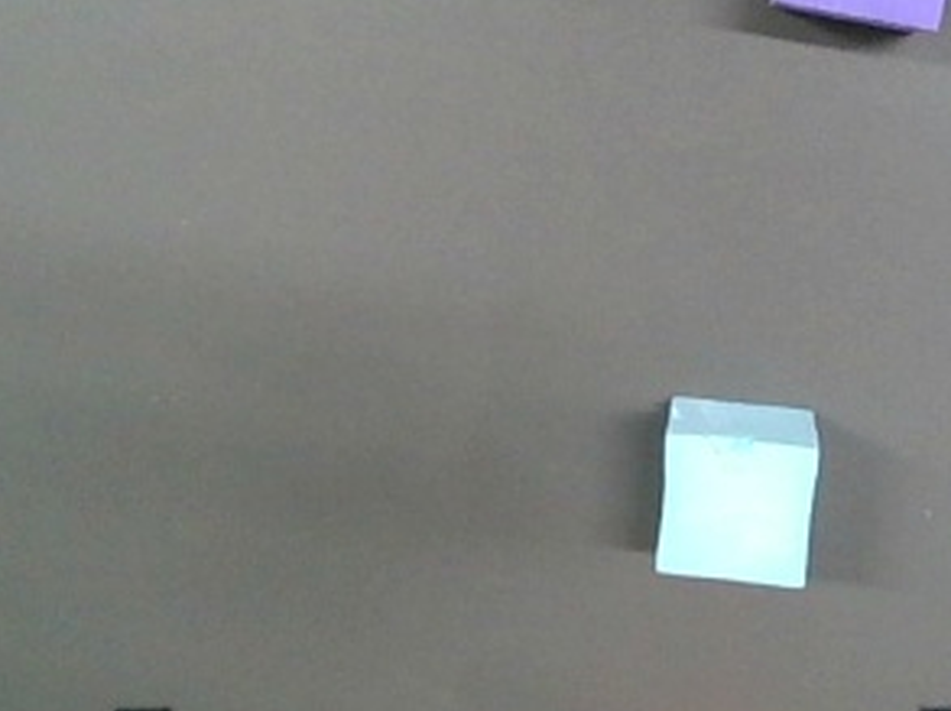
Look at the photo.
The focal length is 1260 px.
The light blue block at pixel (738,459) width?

Maybe 5.8 cm.

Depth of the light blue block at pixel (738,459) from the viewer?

About 50.0 cm from the camera.

